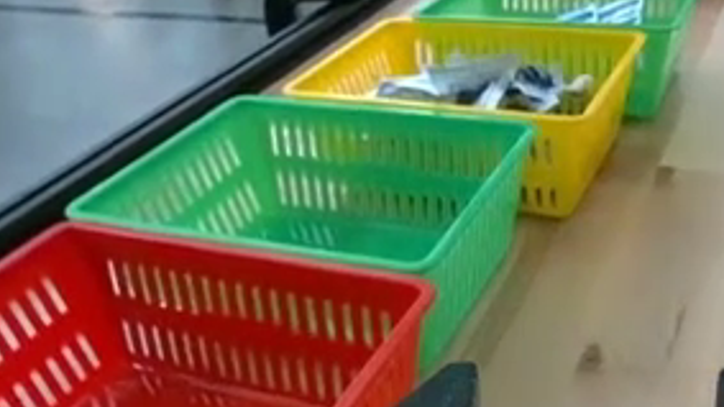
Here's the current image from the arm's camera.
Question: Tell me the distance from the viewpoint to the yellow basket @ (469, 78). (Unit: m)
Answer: 0.454 meters.

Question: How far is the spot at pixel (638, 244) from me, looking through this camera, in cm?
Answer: 37.1 centimeters.

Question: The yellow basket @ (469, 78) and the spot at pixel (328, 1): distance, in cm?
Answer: 30.8 centimeters.

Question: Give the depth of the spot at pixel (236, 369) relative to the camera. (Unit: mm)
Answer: 327 millimeters.

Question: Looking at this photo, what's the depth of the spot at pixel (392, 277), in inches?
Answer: 10.7 inches.

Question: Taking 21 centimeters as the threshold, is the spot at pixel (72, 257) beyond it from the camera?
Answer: Yep.

